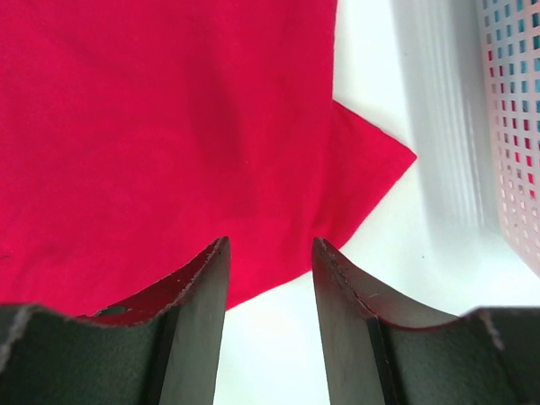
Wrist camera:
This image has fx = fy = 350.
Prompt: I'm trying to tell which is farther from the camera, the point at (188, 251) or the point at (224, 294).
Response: point at (188, 251)

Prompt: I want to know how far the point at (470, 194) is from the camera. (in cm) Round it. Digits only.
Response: 26

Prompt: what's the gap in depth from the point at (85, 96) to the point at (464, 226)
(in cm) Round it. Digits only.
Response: 4

